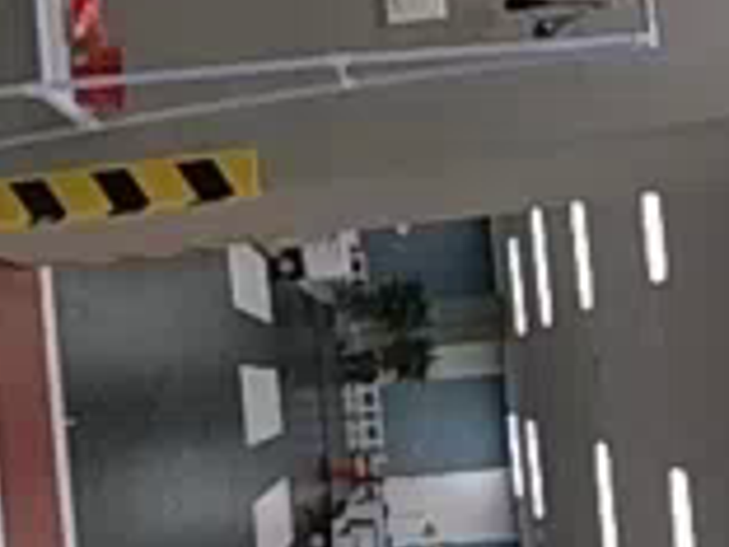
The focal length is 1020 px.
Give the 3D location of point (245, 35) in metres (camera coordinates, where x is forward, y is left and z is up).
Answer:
(2.243, 0.265, 0.513)

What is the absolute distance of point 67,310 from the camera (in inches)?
129.48

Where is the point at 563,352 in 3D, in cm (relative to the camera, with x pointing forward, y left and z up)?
(856.6, -160.3, -67.2)

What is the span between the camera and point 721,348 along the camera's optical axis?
18.023 feet

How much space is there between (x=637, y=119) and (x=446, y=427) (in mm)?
7458

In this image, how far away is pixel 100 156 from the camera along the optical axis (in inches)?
87.04

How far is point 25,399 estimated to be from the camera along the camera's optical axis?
9.167ft

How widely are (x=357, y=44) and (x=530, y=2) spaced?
1.176ft

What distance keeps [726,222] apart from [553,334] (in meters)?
3.328

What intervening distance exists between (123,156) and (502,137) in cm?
80.7

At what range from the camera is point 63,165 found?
221.6 cm

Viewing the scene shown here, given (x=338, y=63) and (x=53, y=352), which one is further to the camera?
(x=53, y=352)

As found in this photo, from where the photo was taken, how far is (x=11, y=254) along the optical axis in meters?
2.677

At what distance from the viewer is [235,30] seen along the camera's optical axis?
2244mm

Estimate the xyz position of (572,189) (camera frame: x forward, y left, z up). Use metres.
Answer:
(2.680, -0.515, 0.206)

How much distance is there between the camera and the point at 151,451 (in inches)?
162.32

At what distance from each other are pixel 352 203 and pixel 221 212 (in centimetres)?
31.9

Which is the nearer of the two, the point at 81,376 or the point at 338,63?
the point at 338,63

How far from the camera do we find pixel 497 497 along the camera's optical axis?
919.4 centimetres

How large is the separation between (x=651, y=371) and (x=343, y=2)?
17.071 ft
